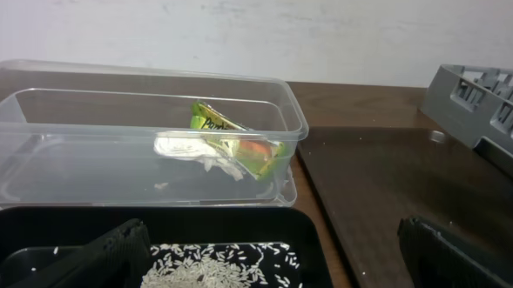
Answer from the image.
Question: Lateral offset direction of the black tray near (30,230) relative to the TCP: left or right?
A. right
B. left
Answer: B

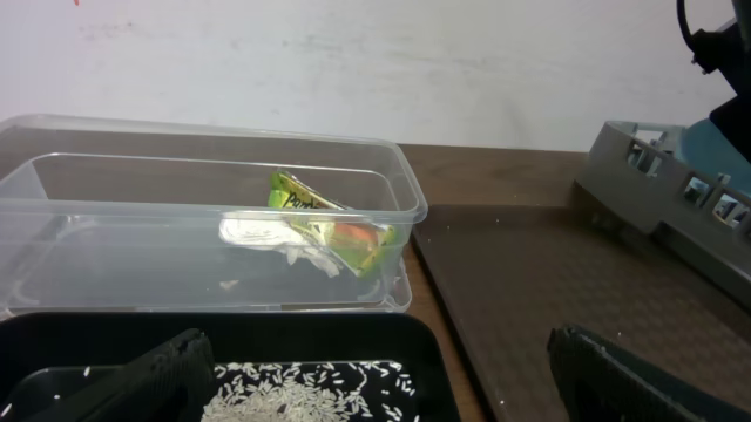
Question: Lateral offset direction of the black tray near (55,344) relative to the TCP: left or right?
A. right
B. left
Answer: B

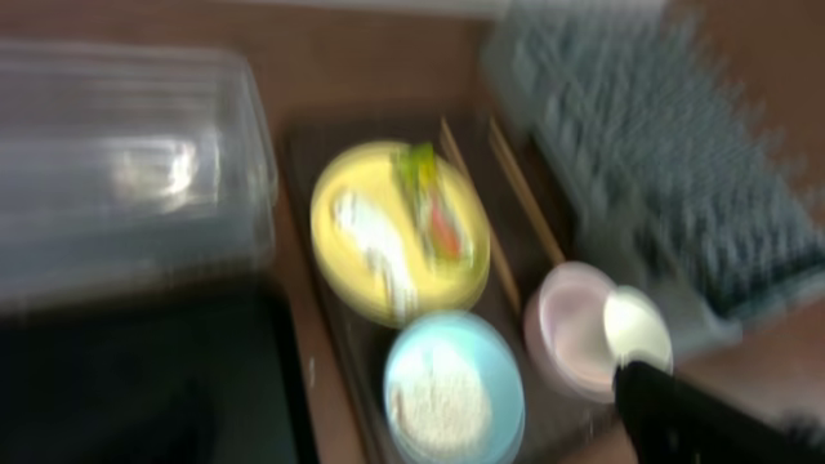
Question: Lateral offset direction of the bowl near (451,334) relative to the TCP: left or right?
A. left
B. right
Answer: B

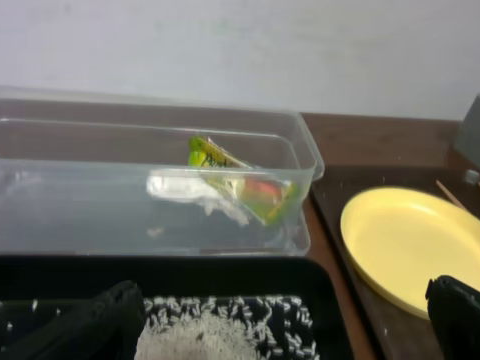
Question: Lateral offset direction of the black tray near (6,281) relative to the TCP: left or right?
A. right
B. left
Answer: B

